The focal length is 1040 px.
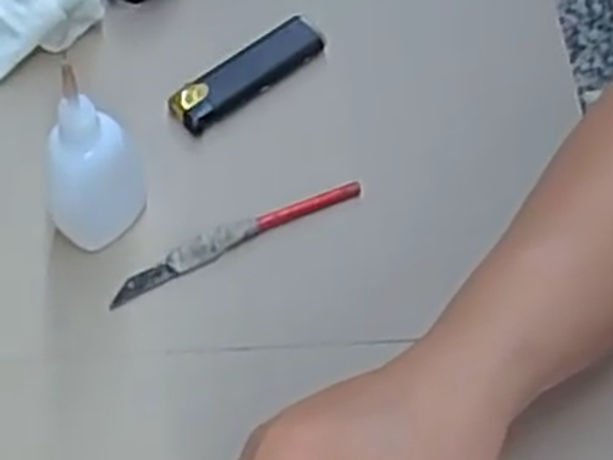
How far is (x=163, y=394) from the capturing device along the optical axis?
429mm

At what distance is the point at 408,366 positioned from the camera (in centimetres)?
34.1

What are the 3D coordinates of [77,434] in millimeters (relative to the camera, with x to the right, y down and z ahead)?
(-94, 84, 416)

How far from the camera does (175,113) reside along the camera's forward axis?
0.498 meters

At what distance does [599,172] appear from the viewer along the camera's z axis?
402mm

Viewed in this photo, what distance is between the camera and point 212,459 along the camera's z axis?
1.385 ft

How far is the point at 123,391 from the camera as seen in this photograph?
1.402 feet

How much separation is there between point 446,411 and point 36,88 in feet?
0.958

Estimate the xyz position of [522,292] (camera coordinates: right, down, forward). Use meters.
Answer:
(0.072, 0.021, 0.359)

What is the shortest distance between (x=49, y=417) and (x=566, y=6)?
32.7 centimetres

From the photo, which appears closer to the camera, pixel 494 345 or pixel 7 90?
pixel 494 345

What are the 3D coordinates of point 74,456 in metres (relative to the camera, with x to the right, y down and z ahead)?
(-0.094, 0.092, 0.411)

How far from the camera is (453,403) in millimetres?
325

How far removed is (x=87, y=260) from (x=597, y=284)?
0.709ft

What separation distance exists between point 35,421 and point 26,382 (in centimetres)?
1.8

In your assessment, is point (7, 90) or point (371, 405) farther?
point (7, 90)

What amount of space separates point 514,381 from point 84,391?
0.592ft

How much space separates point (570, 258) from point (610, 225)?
0.025m

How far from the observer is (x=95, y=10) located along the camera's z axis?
0.517 metres

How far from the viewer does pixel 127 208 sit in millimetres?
449
